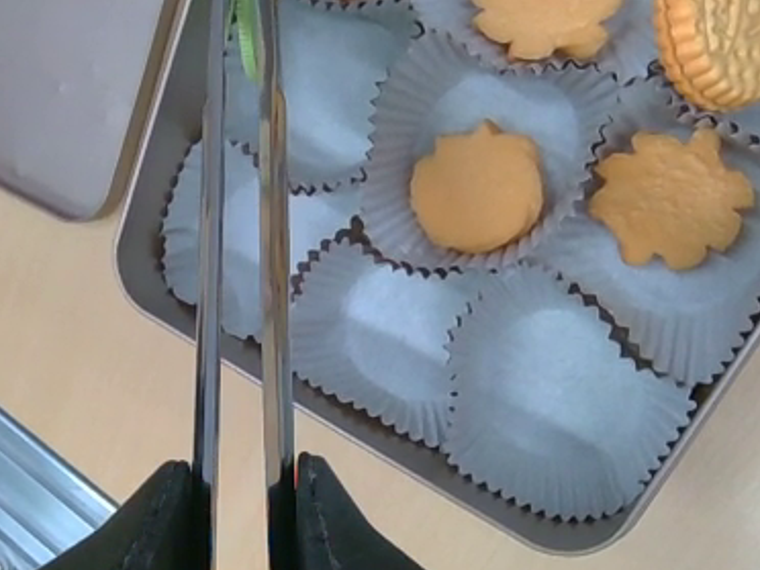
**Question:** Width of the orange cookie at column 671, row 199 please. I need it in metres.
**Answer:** About 0.034 metres.

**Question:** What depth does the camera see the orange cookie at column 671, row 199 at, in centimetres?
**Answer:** About 22.5 centimetres.

